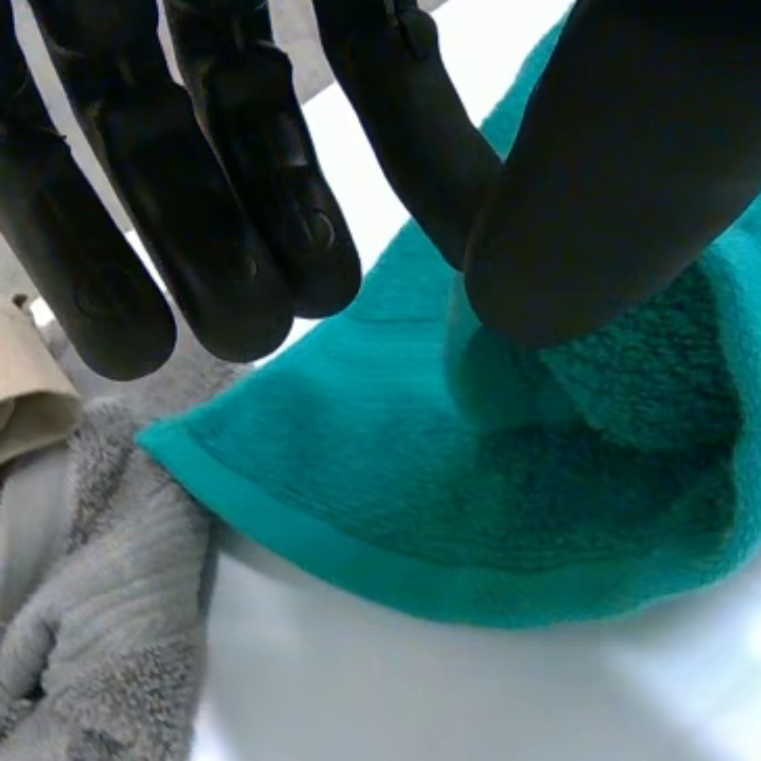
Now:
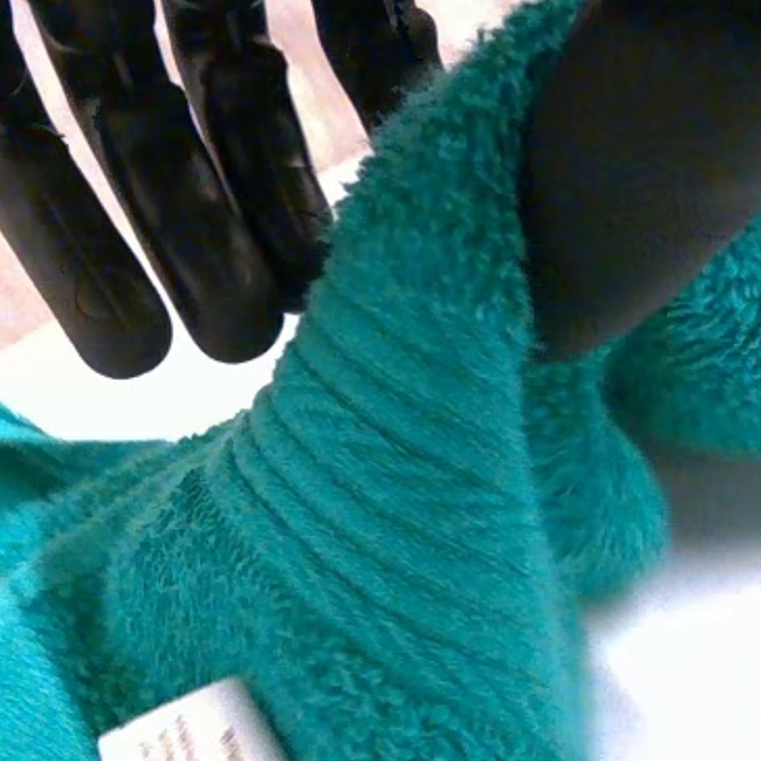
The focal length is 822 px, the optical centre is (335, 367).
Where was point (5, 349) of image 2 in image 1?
hidden
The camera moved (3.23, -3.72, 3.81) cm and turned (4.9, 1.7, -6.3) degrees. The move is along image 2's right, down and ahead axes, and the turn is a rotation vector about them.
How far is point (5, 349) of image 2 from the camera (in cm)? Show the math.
In image 1: hidden, so can't triangulate
Estimated depth ~ 56.7 cm
